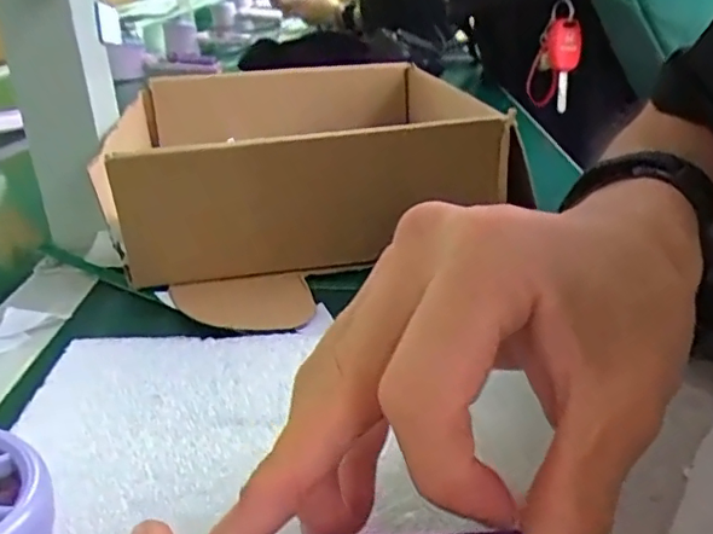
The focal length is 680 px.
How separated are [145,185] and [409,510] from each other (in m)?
0.198

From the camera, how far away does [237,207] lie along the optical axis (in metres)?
0.333

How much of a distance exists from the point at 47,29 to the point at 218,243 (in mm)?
154

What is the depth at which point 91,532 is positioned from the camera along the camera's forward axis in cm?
19.7

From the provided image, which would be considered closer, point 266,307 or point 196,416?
point 196,416

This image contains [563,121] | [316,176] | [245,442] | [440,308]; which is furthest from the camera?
[563,121]

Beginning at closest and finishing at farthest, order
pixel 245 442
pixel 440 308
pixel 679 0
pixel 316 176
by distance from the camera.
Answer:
pixel 440 308
pixel 245 442
pixel 316 176
pixel 679 0

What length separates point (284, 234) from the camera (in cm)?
34.7

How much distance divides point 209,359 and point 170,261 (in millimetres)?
86

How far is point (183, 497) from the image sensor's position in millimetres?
208

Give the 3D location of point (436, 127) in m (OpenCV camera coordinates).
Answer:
(0.040, -0.069, 0.337)

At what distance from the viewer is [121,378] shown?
26.1 centimetres

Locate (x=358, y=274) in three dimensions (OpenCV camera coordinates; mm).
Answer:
(1, 4, 359)

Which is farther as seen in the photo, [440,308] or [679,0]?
[679,0]

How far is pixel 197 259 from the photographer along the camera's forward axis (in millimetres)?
345

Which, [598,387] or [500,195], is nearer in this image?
[598,387]

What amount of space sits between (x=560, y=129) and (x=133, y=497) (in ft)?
2.187

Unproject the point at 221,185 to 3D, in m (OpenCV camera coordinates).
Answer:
(-0.064, -0.039, 0.324)

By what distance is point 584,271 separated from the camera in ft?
0.518

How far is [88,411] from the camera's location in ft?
0.800

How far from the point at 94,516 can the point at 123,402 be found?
0.172ft

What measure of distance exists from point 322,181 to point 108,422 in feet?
0.502

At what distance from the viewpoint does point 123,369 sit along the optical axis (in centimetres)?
26.7
